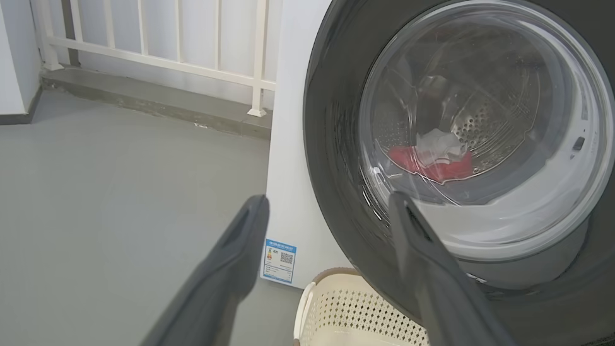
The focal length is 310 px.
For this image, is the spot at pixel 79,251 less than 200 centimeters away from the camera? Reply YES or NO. YES
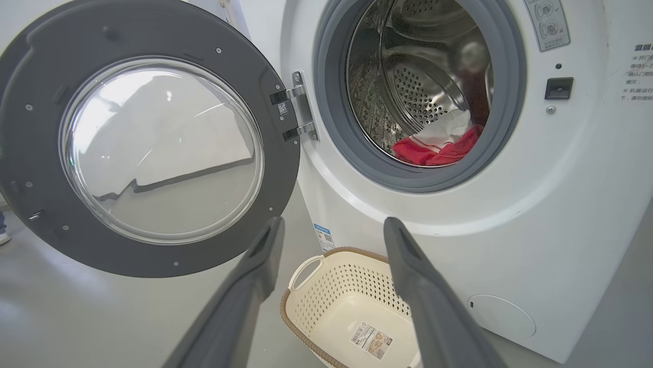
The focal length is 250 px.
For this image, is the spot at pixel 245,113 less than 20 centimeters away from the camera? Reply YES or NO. NO
